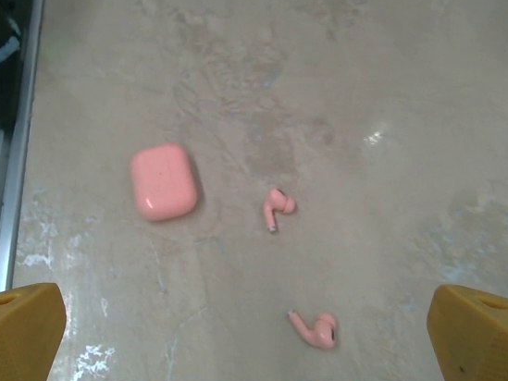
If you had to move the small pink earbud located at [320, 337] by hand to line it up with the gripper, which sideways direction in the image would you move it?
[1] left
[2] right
1
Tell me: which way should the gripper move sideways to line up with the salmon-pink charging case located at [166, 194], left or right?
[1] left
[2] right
1
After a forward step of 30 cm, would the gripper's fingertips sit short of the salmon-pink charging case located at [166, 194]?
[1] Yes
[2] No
2
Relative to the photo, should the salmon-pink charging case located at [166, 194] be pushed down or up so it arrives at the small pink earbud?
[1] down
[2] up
1
